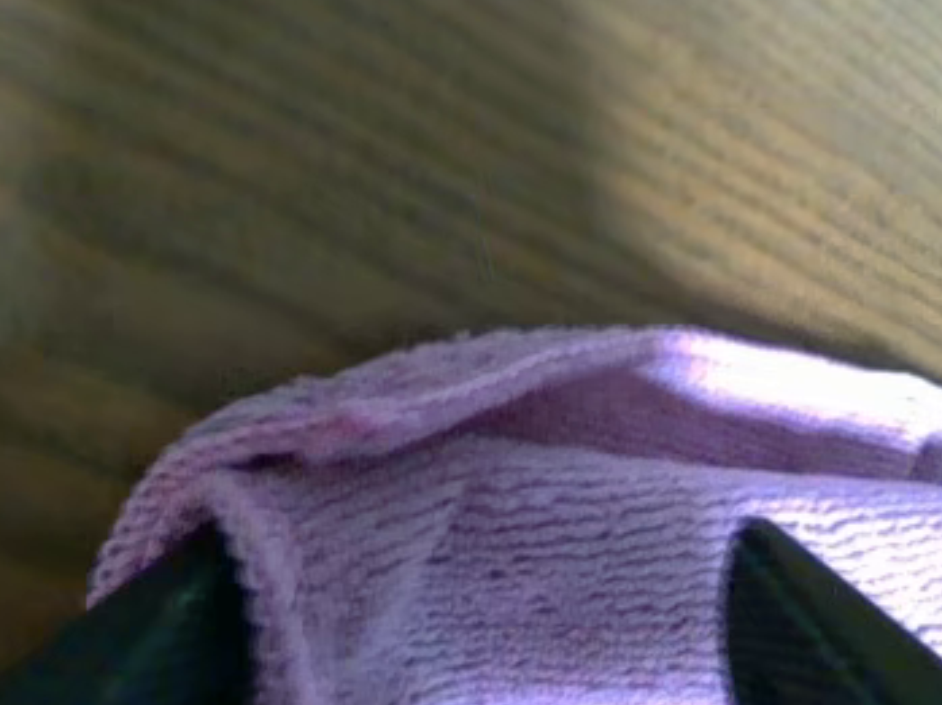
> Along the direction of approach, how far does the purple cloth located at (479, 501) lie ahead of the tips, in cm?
1.0 cm.
